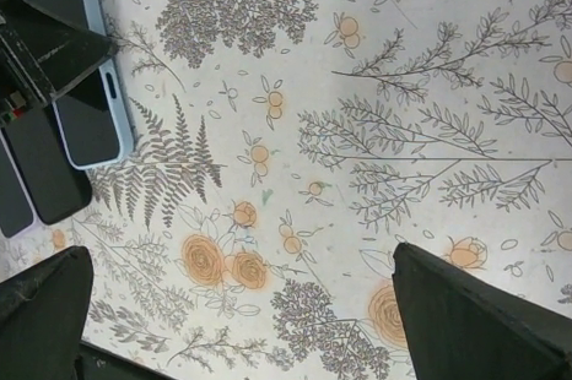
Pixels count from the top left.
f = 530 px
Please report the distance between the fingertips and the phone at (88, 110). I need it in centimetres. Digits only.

28.5

